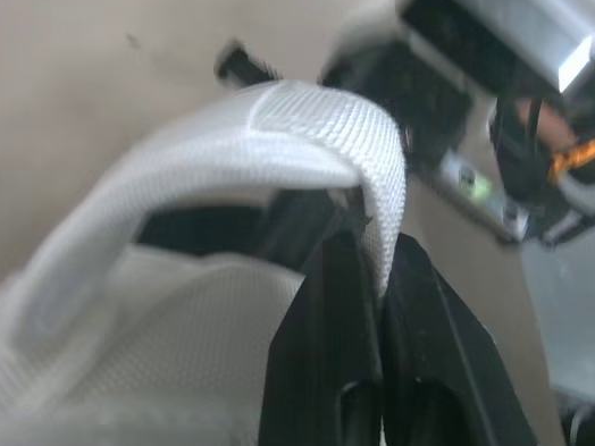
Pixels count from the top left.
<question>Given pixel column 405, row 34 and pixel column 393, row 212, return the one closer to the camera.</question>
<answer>pixel column 393, row 212</answer>
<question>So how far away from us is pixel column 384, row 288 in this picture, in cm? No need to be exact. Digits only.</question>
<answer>7</answer>
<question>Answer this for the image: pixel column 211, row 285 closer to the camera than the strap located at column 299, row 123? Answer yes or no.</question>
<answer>No.</answer>
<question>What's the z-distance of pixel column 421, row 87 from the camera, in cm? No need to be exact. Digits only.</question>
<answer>13</answer>
